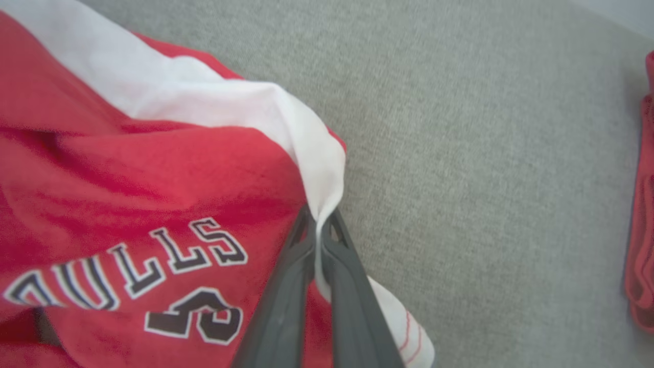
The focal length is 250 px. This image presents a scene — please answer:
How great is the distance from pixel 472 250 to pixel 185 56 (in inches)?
6.44

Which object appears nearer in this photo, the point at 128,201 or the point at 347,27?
the point at 128,201

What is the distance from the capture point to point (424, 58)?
0.14 m

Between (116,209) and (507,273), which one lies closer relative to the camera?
(116,209)

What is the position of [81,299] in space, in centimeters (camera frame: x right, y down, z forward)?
(-8.4, 3.3, 8.1)

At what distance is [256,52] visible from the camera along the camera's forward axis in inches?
4.95

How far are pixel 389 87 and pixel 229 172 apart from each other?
0.301 ft

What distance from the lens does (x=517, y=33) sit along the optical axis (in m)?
0.15

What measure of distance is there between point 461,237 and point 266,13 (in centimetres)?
15.4

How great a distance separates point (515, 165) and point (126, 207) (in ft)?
0.58

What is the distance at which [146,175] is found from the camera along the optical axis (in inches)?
3.55

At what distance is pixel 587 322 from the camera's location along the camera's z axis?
11.6 centimetres

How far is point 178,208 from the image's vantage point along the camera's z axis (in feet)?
0.30

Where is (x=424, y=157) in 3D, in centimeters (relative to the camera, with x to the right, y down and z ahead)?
(4.8, -2.2, 12.3)

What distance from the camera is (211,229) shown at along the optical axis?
0.317 ft

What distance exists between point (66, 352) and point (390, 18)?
0.22 metres

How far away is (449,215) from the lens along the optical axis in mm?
118

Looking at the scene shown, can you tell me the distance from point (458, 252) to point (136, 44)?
17.8 cm

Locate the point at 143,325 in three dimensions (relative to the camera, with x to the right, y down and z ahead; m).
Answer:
(-0.068, 0.046, 0.090)

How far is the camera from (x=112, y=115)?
102 mm

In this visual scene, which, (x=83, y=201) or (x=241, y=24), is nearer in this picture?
(x=83, y=201)
